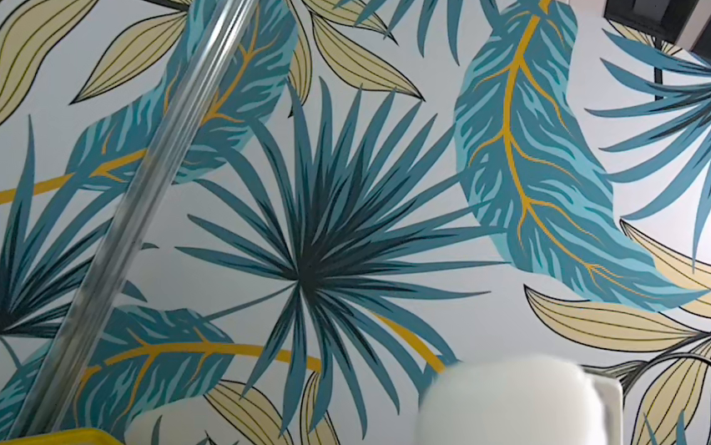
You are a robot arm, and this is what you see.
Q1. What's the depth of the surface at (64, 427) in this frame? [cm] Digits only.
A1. 91.2

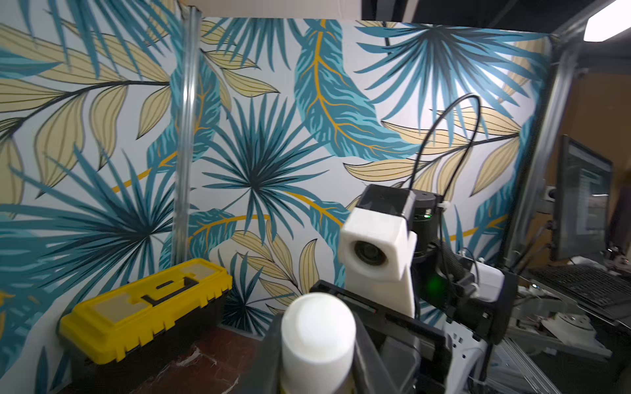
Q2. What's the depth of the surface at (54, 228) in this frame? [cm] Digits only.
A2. 47.4

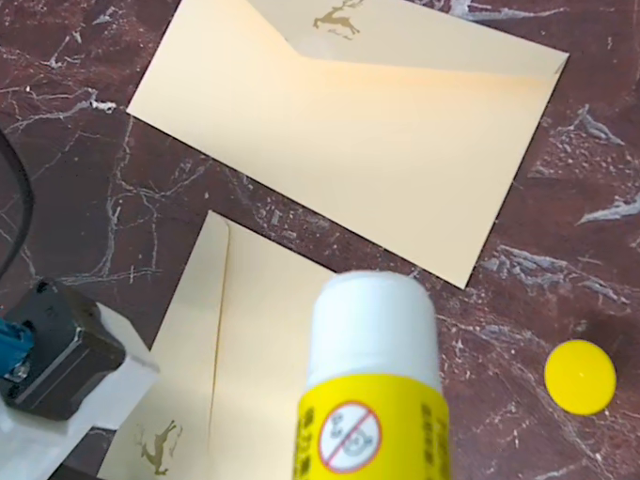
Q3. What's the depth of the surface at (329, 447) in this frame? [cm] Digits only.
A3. 9.4

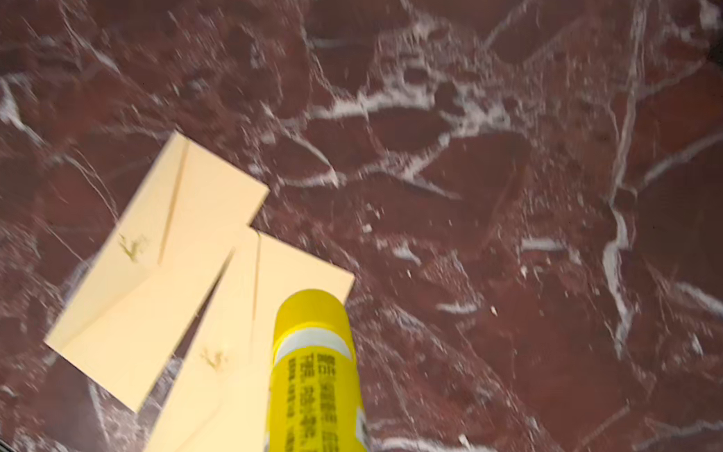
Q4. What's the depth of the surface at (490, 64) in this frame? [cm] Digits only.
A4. 45.3

